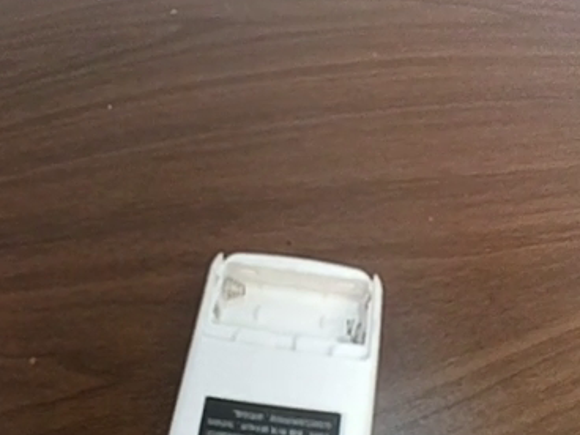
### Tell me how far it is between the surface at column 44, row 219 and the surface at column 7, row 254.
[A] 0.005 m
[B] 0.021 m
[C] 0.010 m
B

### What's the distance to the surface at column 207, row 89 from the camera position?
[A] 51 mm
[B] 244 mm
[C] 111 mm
B

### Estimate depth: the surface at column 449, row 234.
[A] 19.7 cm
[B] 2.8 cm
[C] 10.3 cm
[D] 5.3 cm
A

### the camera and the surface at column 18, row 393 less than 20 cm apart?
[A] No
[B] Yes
B

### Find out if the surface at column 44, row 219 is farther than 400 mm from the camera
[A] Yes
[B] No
B

